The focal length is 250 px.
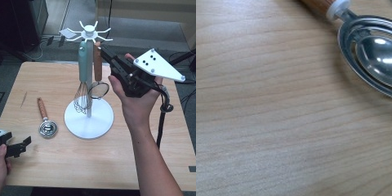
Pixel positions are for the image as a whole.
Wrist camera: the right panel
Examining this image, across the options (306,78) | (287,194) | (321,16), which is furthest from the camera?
(321,16)

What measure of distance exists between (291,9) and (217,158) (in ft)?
0.397

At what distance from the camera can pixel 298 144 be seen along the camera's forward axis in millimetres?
121

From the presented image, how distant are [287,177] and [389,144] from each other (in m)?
0.061

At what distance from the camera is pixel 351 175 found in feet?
0.399

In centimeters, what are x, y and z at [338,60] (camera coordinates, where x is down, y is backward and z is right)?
(-2.3, -16.5, 2.7)

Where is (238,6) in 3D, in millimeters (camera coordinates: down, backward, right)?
(-61, -165, -37)

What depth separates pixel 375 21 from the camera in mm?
179

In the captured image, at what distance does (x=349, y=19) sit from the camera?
172 millimetres

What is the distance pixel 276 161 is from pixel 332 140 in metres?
0.032

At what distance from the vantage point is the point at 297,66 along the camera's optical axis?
0.150m

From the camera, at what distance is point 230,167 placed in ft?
0.340

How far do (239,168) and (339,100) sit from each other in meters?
0.070

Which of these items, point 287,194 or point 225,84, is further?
point 225,84

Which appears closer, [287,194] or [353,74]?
[287,194]

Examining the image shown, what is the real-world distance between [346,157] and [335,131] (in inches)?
0.54

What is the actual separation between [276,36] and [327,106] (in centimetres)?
5.5

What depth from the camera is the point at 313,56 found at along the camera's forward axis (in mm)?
160

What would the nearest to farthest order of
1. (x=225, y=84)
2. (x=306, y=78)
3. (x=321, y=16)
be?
(x=225, y=84) → (x=306, y=78) → (x=321, y=16)

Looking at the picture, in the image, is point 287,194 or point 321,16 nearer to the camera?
point 287,194

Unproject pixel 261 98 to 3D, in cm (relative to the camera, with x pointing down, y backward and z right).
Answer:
(0.0, -12.9, -1.7)

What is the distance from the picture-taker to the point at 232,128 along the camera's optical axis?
4.50 inches

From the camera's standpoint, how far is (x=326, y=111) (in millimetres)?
138
